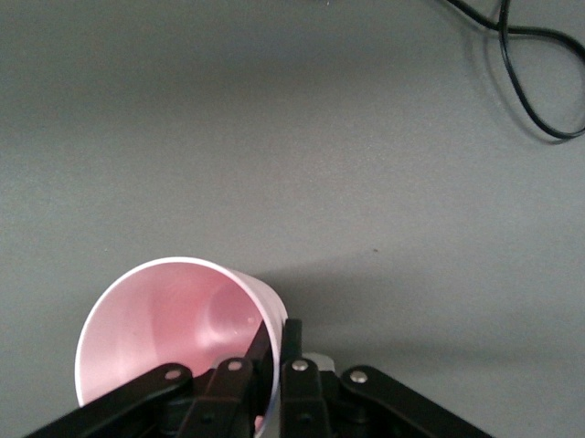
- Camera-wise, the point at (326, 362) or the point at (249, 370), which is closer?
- the point at (249, 370)
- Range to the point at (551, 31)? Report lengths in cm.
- around 20.4 cm
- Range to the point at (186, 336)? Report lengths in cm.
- around 20.3 cm
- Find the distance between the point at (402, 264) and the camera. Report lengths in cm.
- around 21.1 cm
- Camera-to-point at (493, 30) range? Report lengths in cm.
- around 20.9 cm
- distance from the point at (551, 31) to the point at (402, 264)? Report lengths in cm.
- around 16.1 cm
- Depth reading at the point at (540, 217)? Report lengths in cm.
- around 20.7 cm
